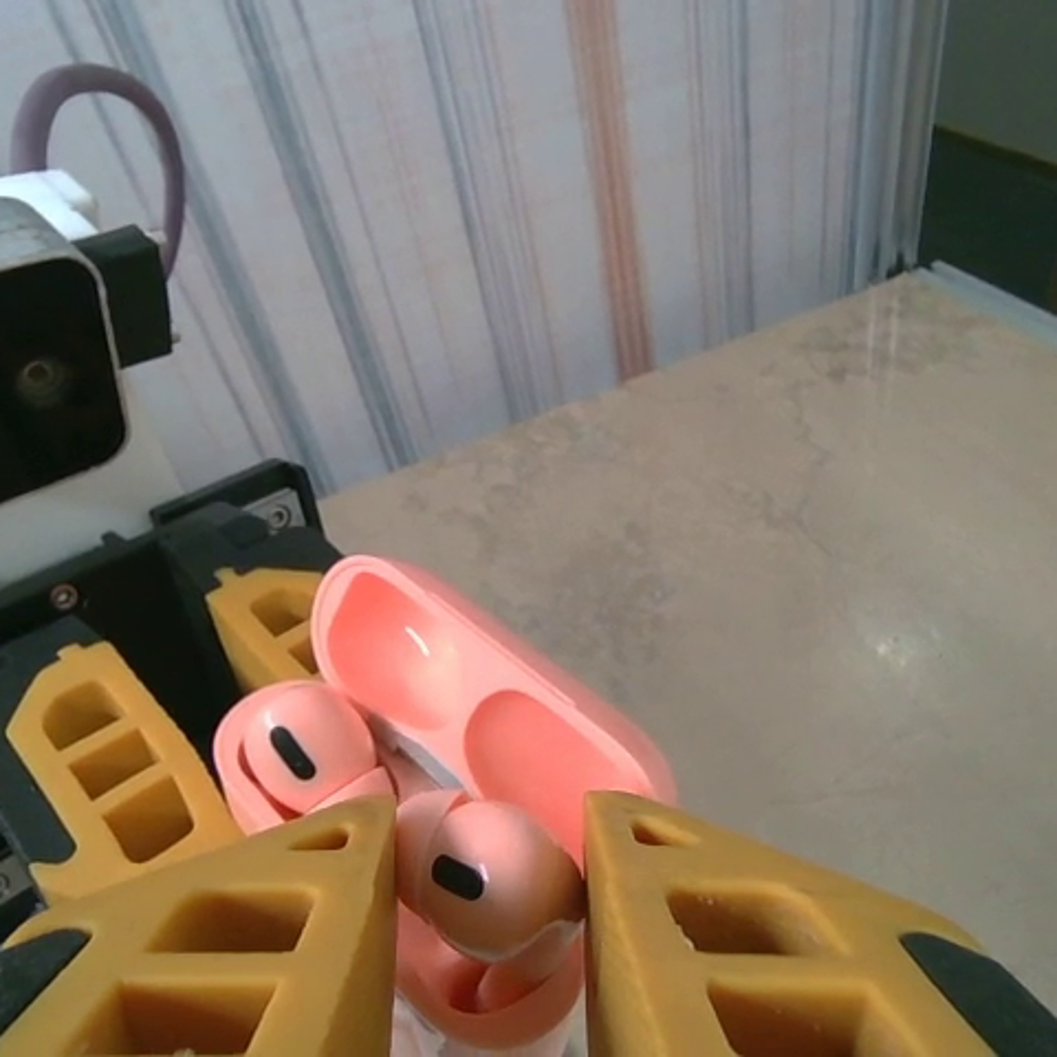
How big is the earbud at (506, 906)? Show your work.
Actual size ~ 2.4 cm
Endpoints: (421, 792), (554, 971)
Size in the image = sqrt((554 - 421)**2 + (971 - 792)**2) = 223 px
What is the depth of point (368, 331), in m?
0.681
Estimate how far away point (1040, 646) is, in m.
0.445
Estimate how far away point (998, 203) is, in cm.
242.8
